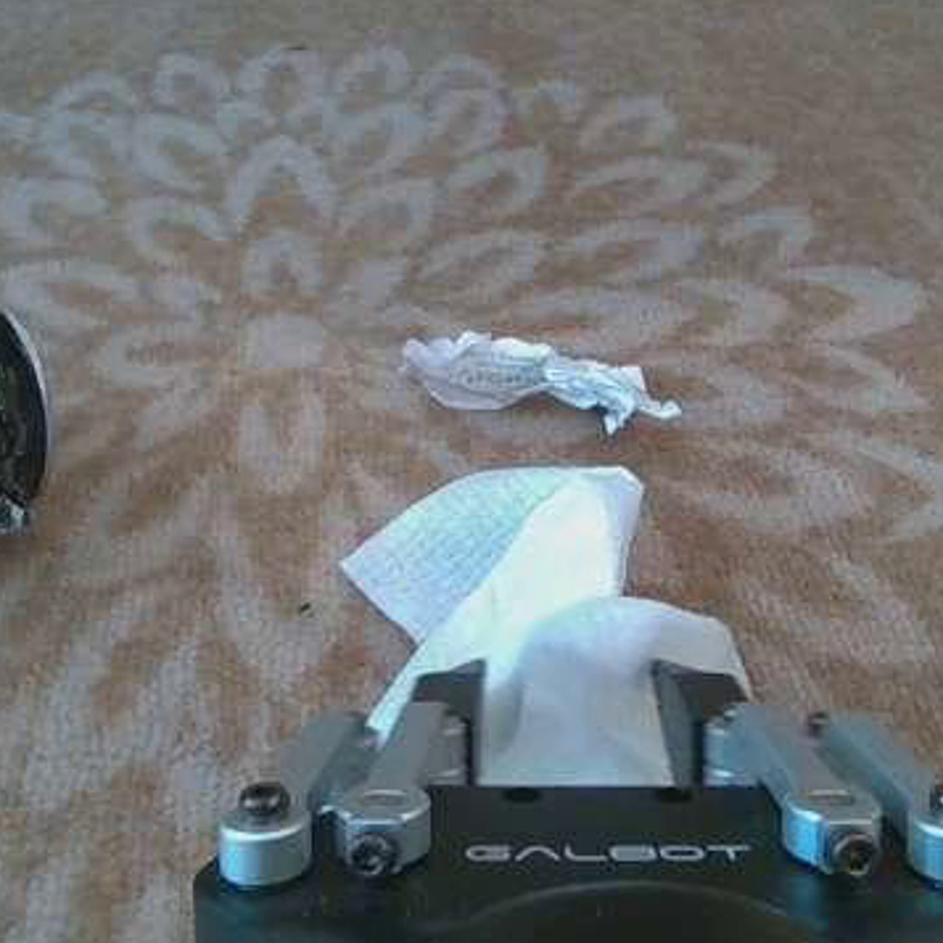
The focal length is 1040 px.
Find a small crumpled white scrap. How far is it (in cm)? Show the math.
Pixel: (534, 379)
Opposite edges: (405, 359), (676, 405)
Apparent span = √((676 - 405)² + (405 - 359)²) = 275 px
Actual span ≈ 8.9 cm
Distance = focal length × actual span / apparent span = 1040 × 8.9 / 275 = 33.7 cm
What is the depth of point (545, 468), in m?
0.30
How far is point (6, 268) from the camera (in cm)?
38.2
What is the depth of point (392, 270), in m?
0.39
